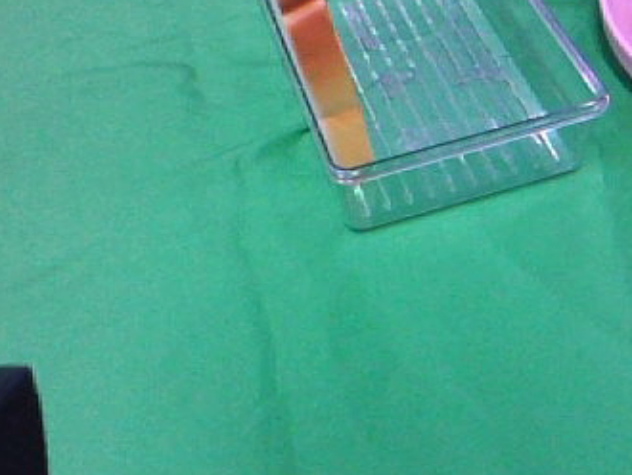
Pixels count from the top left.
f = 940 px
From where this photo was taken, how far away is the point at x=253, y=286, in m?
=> About 0.437 m.
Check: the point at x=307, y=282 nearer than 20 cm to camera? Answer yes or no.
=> No.
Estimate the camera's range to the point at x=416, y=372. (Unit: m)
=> 0.401 m or so.
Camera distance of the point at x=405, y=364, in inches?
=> I'd estimate 15.9 in.
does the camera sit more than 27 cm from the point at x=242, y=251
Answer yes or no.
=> Yes.
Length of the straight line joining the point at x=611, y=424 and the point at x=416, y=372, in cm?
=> My estimate is 8.1 cm.
